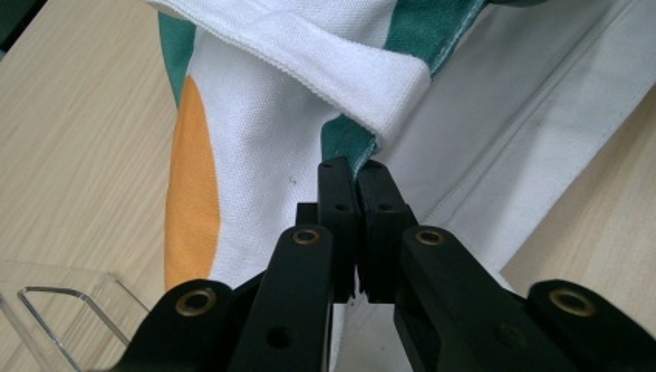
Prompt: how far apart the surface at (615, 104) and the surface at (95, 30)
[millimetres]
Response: Approx. 417 millimetres

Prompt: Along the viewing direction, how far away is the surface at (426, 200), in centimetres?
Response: Approx. 14.6 centimetres

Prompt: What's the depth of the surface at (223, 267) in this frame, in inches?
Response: Approx. 4.7 inches

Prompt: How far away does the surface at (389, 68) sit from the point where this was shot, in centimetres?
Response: Approx. 8.9 centimetres

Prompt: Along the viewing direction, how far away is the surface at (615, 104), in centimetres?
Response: Approx. 14.3 centimetres

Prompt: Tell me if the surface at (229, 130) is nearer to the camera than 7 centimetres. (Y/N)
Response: N

